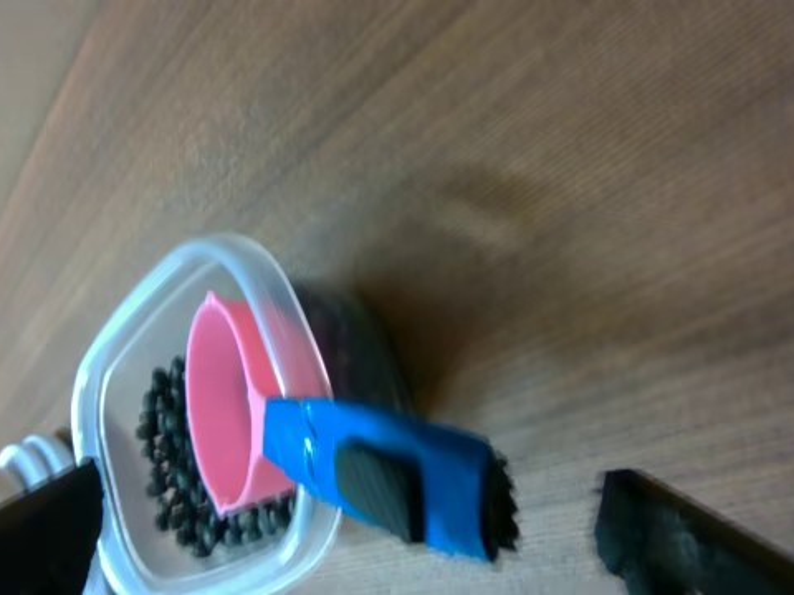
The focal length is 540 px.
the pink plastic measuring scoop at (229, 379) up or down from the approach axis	down
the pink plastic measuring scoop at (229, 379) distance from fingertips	131 mm
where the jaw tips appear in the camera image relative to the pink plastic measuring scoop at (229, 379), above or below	below
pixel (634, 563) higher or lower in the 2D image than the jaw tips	lower
